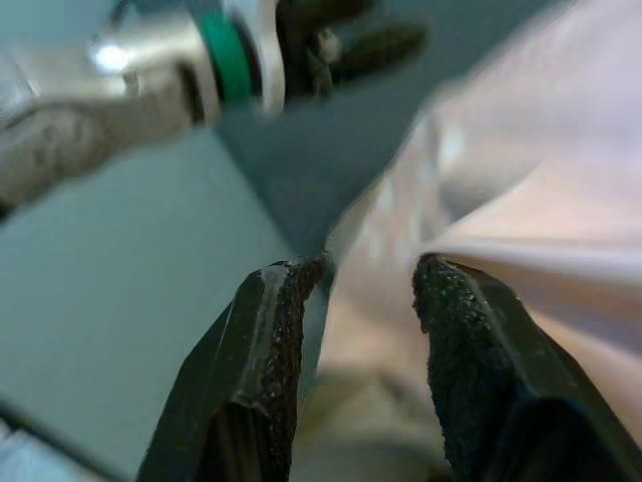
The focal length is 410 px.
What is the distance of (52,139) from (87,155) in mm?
16

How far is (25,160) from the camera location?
0.601 ft

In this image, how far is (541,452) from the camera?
0.06 meters

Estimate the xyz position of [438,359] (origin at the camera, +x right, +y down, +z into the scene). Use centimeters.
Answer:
(2.6, 2.7, 8.8)

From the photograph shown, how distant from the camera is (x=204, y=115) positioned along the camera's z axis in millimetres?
223

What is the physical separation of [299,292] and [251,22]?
6.65 inches

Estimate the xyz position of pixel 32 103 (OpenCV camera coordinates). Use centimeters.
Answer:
(-12.6, -5.8, 17.9)

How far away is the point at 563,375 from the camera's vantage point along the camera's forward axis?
0.06 m

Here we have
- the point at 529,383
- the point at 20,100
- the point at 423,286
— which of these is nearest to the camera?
the point at 529,383

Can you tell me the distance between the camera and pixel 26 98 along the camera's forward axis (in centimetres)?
17.8

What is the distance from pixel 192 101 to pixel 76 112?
2.14 inches

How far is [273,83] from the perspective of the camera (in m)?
0.22

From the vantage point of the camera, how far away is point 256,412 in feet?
0.20

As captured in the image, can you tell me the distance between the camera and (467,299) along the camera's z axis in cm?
7.7

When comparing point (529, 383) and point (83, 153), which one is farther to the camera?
point (83, 153)

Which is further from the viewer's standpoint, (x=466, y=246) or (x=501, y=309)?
(x=466, y=246)

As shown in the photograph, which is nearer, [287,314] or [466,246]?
[287,314]

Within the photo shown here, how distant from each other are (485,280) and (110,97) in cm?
18.6

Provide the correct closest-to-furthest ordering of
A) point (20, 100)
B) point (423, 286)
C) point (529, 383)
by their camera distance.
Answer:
point (529, 383)
point (423, 286)
point (20, 100)

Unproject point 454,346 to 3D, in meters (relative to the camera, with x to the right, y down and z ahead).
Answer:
(0.026, 0.021, 0.079)

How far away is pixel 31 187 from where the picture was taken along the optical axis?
7.60 inches

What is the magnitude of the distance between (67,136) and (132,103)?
33mm

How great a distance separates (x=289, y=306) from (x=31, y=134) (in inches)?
6.72
